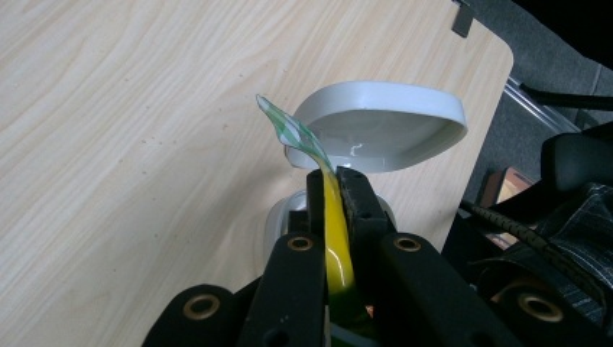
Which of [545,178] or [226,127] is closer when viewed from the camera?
[226,127]

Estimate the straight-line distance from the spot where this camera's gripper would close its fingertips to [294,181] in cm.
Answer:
17.0

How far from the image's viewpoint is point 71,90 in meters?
0.251

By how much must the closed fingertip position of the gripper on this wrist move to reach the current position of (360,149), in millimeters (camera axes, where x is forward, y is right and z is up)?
(59, 20, 21)

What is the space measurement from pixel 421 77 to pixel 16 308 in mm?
402

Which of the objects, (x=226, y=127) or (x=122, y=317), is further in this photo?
(x=226, y=127)

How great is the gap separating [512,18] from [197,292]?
166.6 cm

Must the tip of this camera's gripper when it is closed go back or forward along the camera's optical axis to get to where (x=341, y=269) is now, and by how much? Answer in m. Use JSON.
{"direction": "back", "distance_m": 0.038}

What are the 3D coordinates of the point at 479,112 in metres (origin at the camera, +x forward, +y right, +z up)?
(0.356, 0.197, 0.070)

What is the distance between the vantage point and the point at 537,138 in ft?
3.930

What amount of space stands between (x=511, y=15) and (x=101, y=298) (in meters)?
1.656

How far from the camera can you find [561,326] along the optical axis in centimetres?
5.2

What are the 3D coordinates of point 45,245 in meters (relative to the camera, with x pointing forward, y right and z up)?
(0.225, -0.189, -0.052)

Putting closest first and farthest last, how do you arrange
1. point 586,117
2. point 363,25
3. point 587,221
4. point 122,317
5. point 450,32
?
point 122,317
point 587,221
point 363,25
point 450,32
point 586,117

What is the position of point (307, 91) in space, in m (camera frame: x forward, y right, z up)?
(0.305, 0.000, 0.079)

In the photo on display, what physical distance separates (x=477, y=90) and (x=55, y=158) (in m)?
0.419

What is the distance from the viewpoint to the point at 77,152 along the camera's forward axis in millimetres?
243

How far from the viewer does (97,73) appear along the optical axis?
259 millimetres

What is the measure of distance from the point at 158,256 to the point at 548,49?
5.505ft

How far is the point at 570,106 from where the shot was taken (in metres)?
1.147

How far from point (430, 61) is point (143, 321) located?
37.2cm

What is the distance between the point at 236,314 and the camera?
0.188 ft

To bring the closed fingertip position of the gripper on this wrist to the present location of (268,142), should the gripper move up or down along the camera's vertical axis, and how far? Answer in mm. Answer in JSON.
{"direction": "up", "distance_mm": 35}

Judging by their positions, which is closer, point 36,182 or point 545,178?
point 36,182

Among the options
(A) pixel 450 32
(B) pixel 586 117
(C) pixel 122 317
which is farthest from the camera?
(B) pixel 586 117

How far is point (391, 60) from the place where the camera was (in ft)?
1.112

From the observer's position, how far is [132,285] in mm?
233
